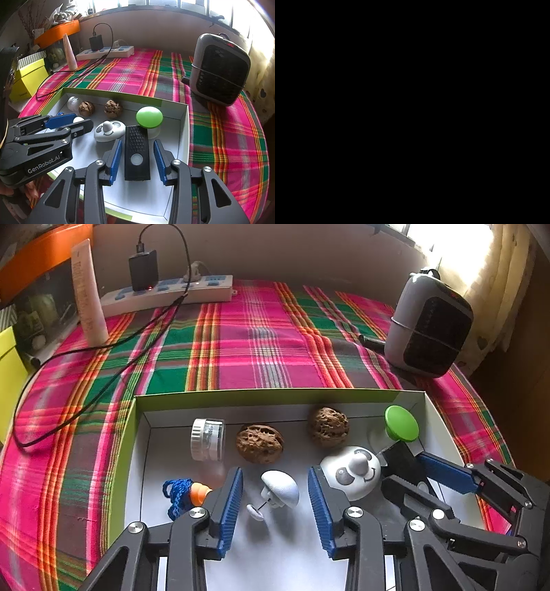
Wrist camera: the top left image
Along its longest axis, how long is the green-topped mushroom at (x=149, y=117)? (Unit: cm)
4.2
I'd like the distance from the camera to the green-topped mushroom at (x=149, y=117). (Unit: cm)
12.7
